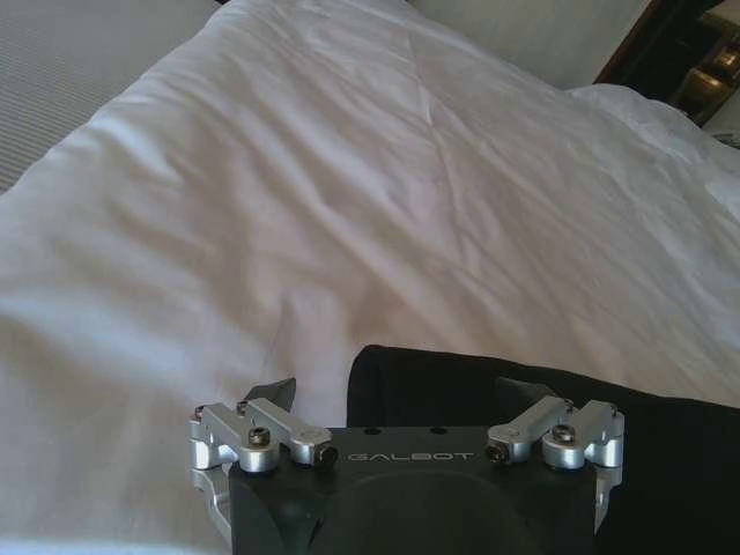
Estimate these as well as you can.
est. distance the surface at 156,441 to the surface at 628,17:
386.8 centimeters
the surface at 106,330–the surface at 612,124 distance:
136.4 centimeters
lens-to-surface at 520,264 distance:
39.8 centimeters
the surface at 576,67 z distance from camera:
323.6 centimeters
the surface at 612,124 depth (from camera):
122.9 centimeters
est. distance the surface at 180,229 to the surface at 520,264:
27.7 centimeters
